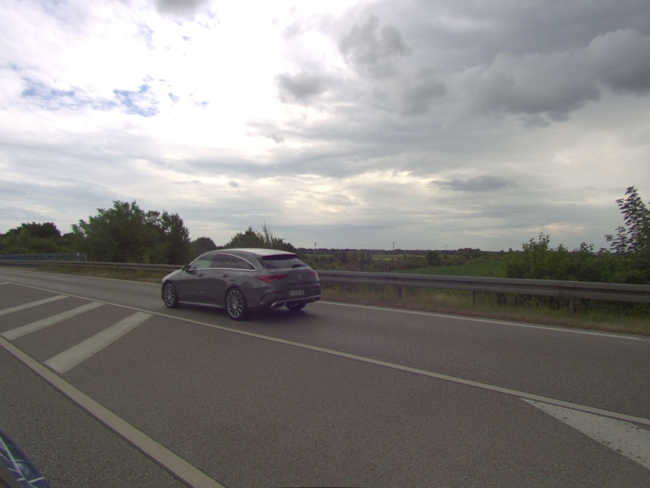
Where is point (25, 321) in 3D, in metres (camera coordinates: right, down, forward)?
(-6.31, 1.59, 8.54)

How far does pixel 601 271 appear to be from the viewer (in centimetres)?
970

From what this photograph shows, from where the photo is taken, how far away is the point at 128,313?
368 inches

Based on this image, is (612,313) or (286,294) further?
(612,313)

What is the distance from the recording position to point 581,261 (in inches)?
373

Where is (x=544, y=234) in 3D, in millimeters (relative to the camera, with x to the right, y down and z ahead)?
(5106, -227, 9419)

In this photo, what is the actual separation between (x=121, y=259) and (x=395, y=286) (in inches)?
903

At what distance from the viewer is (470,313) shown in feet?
27.6

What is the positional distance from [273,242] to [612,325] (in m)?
15.1

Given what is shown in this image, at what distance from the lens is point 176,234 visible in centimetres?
3214

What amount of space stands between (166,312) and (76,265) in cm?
2194

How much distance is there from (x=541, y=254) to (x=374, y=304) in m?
4.66

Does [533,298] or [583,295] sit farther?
[533,298]

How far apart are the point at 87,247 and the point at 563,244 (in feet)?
99.5

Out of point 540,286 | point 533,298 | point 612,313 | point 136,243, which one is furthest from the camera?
point 136,243

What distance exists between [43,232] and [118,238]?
217 ft

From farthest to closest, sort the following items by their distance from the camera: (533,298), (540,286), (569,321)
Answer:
(533,298) → (540,286) → (569,321)

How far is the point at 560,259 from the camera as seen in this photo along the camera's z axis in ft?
31.4

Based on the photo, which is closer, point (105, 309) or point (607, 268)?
point (607, 268)

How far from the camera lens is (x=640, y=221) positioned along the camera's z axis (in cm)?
935

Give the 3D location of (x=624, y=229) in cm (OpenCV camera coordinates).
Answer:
(698, -33, 945)

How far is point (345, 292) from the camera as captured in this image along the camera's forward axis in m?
6.74

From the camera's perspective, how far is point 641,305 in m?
8.66
